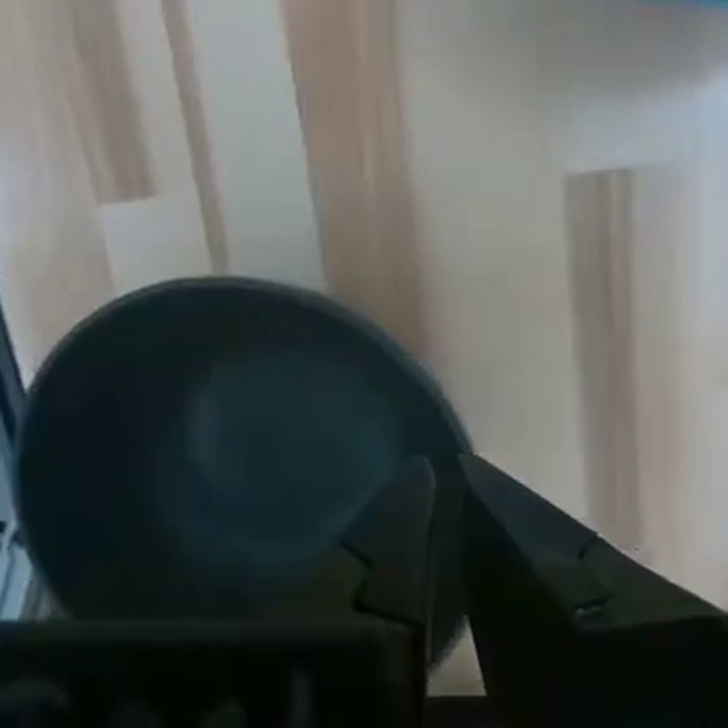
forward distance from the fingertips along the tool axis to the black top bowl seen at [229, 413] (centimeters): 13.0
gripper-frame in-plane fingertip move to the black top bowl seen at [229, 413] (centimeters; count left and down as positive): [6.7, 4.7]
